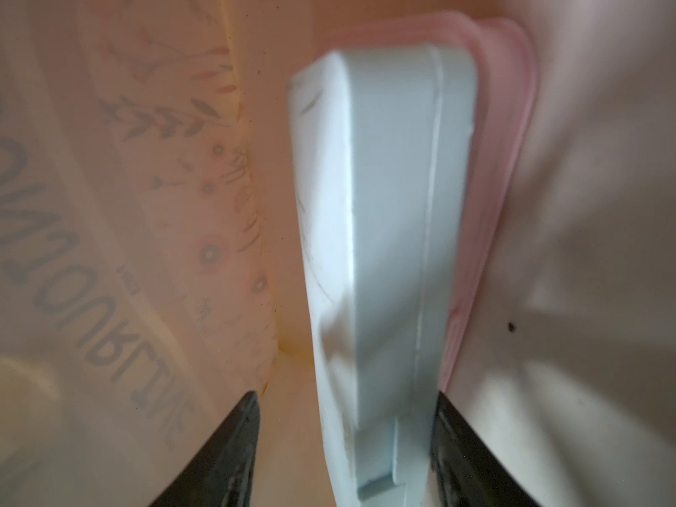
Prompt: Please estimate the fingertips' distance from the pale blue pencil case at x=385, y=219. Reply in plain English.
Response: roughly 6.8 cm

